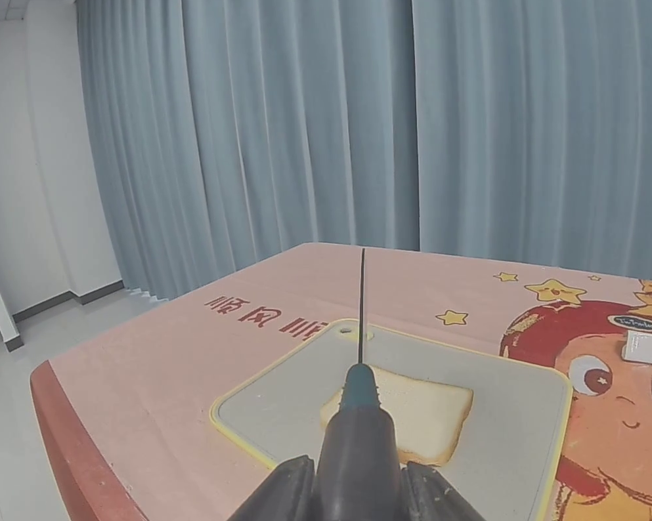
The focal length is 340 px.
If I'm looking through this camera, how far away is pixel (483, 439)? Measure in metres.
roughly 0.198 metres
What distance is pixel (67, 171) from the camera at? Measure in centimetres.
roughly 255.3 centimetres
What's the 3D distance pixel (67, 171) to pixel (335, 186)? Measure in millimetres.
roughly 2656 millimetres
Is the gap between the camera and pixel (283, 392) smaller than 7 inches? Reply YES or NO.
NO
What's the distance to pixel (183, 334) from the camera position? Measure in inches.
roughly 16.3 inches
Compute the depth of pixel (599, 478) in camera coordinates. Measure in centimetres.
roughly 14.5 centimetres
